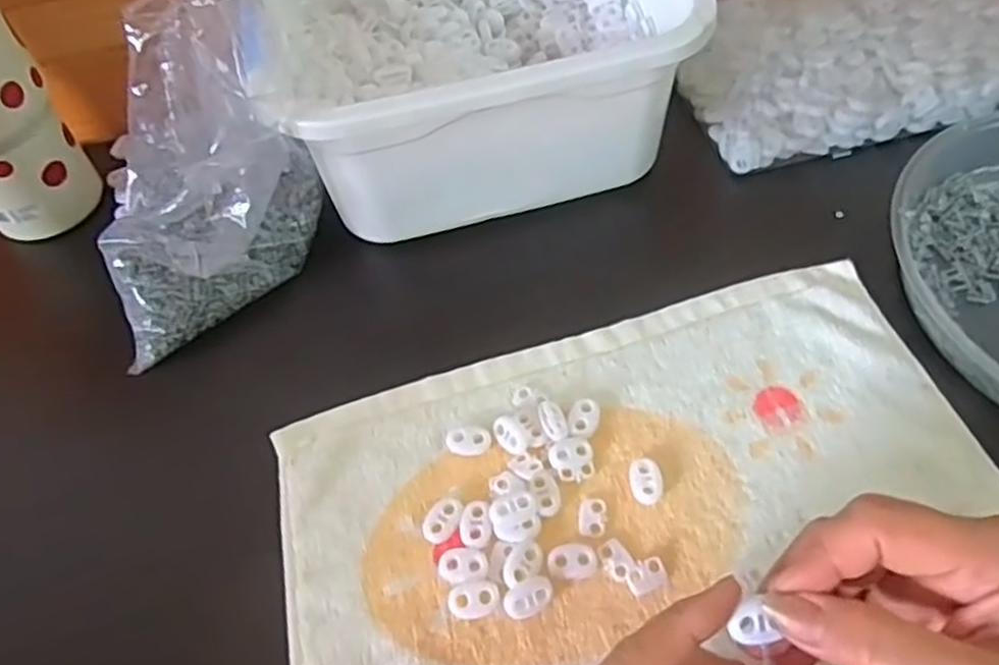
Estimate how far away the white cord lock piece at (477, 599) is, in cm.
32.5
